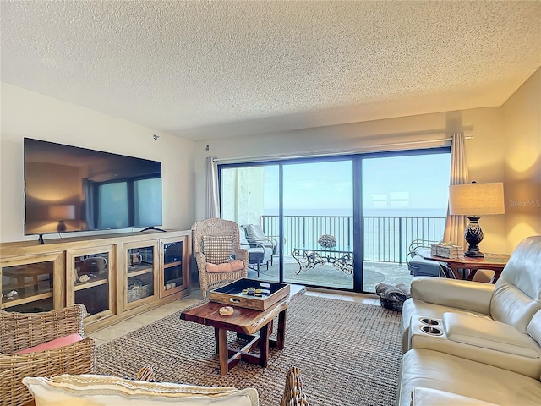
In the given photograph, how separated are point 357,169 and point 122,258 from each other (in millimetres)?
3195

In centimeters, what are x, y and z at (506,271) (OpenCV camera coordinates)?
(170, 49, 200)

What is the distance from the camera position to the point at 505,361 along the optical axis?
1.30 m

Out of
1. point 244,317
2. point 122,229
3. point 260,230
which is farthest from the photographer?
point 260,230

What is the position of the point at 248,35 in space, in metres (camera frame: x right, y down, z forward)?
(-0.15, -1.13, 1.87)

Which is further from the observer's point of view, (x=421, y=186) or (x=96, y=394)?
(x=421, y=186)

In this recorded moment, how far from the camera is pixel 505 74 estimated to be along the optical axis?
7.85 ft

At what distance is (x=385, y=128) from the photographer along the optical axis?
369 cm

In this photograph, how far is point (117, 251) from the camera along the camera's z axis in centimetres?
302

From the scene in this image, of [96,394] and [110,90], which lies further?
[110,90]

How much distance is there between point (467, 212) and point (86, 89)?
3920 millimetres

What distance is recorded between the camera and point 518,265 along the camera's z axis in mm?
1863

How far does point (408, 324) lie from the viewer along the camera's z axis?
185 cm

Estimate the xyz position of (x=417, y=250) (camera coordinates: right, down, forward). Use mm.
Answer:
(2023, 659, 3824)

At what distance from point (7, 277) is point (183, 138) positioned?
10.1 ft

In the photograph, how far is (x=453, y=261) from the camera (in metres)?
2.70

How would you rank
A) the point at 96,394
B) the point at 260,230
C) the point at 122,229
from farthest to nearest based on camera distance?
the point at 260,230 → the point at 122,229 → the point at 96,394

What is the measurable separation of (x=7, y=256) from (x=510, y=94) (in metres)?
4.79

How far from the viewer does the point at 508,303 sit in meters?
1.76

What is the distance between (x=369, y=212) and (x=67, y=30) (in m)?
3.75

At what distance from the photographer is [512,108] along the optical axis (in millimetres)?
2877

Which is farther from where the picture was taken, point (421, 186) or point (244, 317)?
point (421, 186)

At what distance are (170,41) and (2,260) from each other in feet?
6.87
